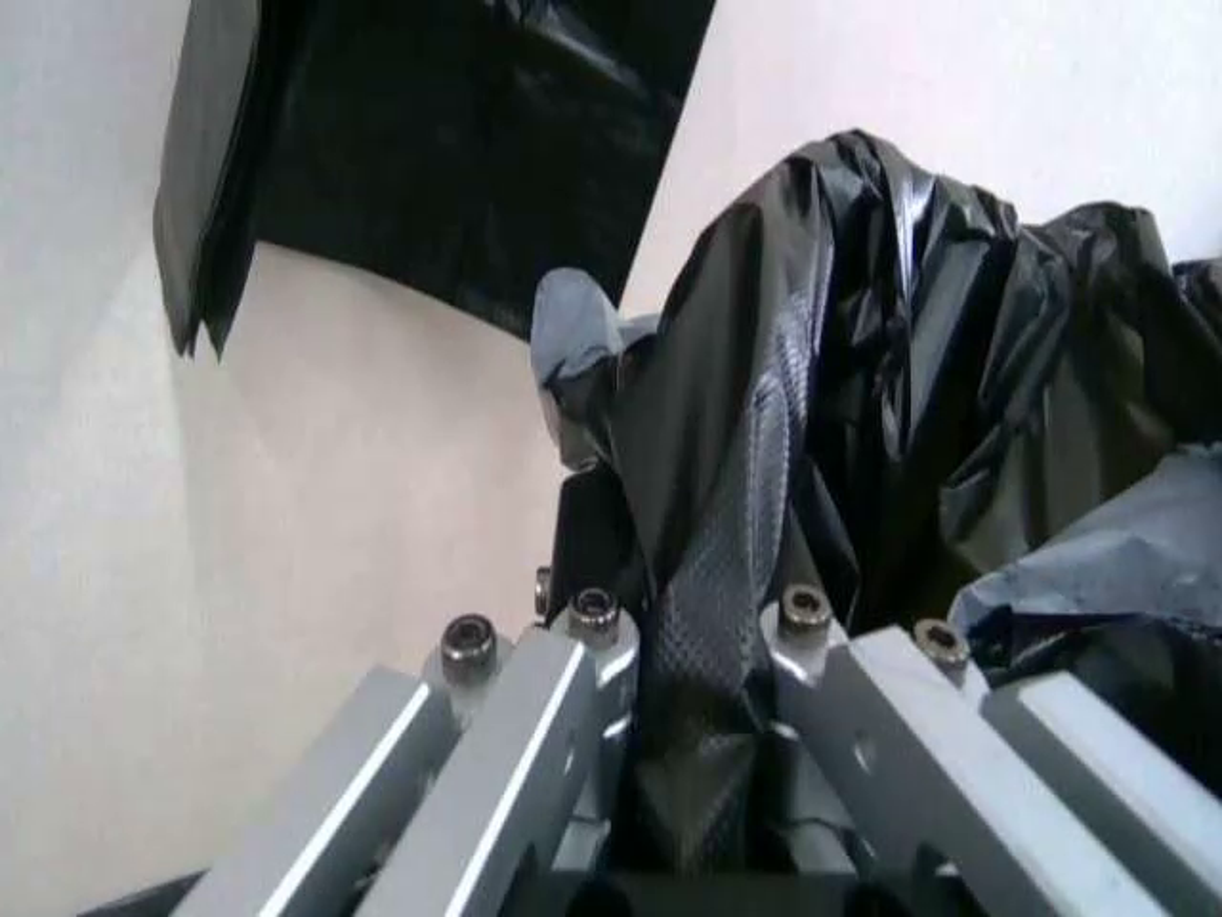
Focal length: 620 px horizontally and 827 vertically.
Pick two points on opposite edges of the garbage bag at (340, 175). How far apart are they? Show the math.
Real span ≈ 22.2 cm
Opposite edges: (161, 175), (657, 175)
Apparent span = 657 - 161 = 496 px
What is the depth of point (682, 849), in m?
0.089
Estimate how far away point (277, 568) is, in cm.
37.7
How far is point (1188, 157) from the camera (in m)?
0.771
